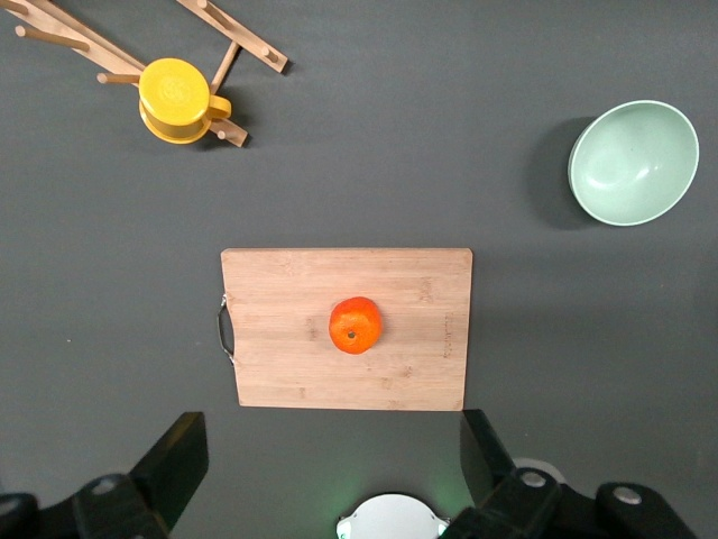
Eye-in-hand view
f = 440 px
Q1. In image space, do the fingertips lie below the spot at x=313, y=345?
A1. Yes.

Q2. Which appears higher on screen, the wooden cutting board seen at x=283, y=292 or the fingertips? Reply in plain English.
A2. The wooden cutting board seen at x=283, y=292 is higher in the frame.

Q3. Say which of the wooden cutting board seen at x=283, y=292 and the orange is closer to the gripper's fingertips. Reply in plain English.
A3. That would be the orange.

